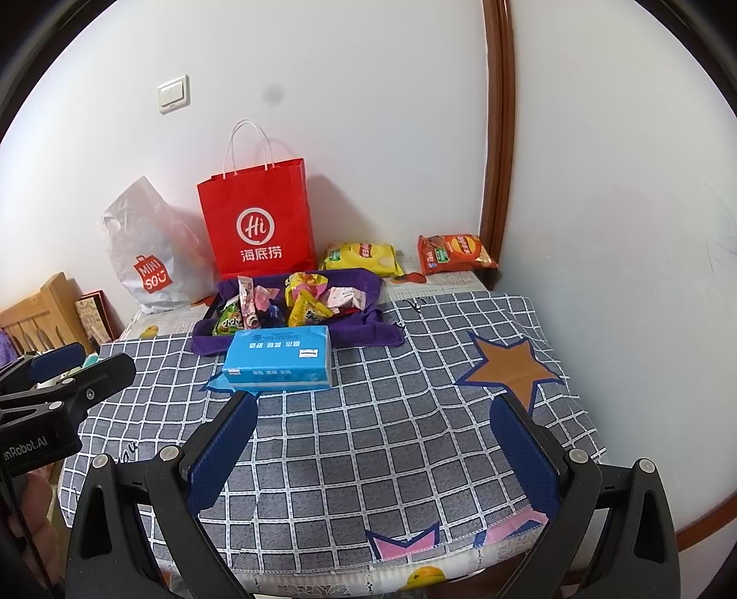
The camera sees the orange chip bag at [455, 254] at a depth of 26.3 in.
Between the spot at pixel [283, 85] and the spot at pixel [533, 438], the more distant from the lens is the spot at pixel [283, 85].
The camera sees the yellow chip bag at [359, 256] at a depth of 25.4 in.
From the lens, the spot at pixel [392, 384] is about 16.0 in away.
